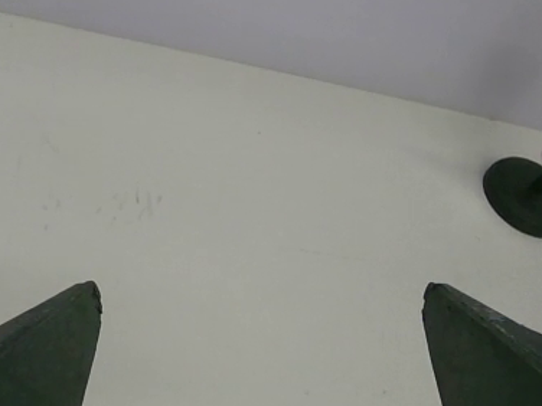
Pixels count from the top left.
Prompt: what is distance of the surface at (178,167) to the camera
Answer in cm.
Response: Approx. 56.0 cm

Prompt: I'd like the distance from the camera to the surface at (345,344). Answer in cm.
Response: Approx. 49.2 cm

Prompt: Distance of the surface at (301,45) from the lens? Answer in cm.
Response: Approx. 66.7 cm

